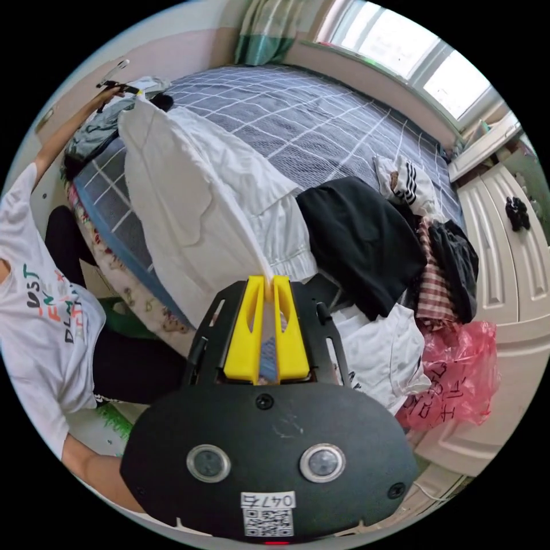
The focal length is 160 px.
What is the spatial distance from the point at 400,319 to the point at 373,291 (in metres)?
0.100

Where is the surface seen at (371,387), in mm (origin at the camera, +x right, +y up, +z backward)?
(182, -209, -237)

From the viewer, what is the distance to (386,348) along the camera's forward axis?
0.261m

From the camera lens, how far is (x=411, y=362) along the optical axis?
0.251 meters

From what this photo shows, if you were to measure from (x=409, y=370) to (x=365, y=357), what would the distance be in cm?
13.3

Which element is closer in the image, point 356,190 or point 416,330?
point 416,330

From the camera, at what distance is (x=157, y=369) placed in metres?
0.308

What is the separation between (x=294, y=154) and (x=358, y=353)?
611 mm

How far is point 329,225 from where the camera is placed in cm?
32.8

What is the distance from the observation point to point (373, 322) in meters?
0.300

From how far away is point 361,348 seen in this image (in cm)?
26.7

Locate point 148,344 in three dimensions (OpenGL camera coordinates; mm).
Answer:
(-354, -182, -339)

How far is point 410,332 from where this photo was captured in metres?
0.279

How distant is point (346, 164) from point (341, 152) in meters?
0.082

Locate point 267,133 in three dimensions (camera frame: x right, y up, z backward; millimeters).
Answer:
(-35, 558, -470)

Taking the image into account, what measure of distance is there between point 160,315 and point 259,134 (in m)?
0.679

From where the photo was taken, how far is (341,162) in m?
0.483

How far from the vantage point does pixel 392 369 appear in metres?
0.244

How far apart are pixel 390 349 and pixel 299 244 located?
29.1cm
